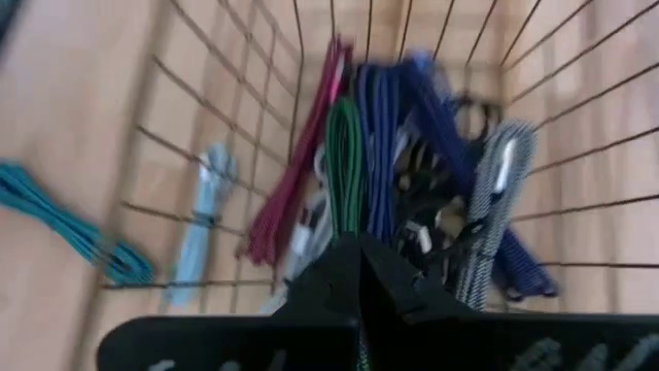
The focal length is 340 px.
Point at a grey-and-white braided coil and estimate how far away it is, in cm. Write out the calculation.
Position in the image: (513, 135)
Edges: (470, 206), (508, 218)
Span in the image = √((508 - 470)² + (218 - 206)²) = 40 px
True span ≈ 2.1 cm
Depth = focal length × true span / span in the image = 340 × 2.1 / 40 = 17.9 cm
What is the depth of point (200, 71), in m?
0.271
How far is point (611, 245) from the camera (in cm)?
21.4
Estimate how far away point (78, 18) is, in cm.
29.6
